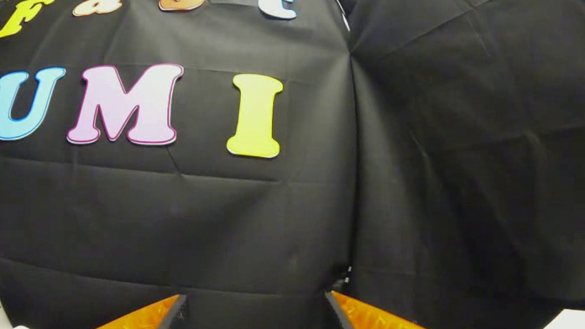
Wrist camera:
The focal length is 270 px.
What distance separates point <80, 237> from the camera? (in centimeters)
60.0
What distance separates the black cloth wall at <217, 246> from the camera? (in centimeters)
71.7
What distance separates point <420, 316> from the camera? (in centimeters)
50.1
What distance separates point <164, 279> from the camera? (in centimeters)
65.0
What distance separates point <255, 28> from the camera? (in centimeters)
93.0
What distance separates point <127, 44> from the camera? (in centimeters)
81.5
